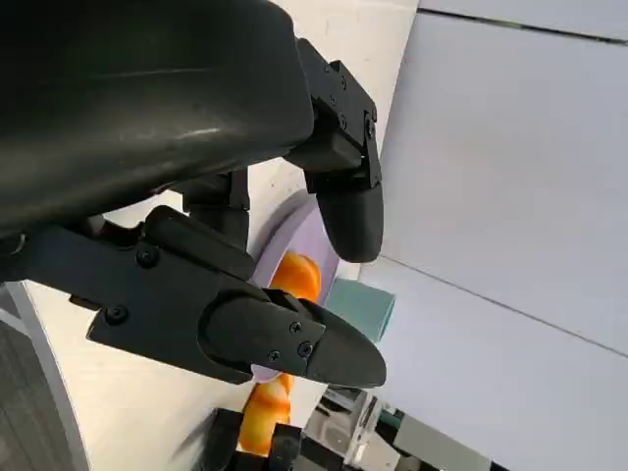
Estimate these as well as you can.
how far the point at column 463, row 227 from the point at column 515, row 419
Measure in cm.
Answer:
roughly 39.1 centimetres
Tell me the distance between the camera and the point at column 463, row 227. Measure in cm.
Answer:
roughly 61.6 centimetres
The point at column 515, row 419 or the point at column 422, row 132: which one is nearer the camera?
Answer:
the point at column 422, row 132
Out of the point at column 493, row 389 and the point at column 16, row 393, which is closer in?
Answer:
the point at column 493, row 389
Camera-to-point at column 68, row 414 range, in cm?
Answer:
roughly 20.6 centimetres
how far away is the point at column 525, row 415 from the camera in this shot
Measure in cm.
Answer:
roughly 69.5 centimetres
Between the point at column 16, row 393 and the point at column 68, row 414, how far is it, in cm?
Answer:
roughly 103.4 centimetres
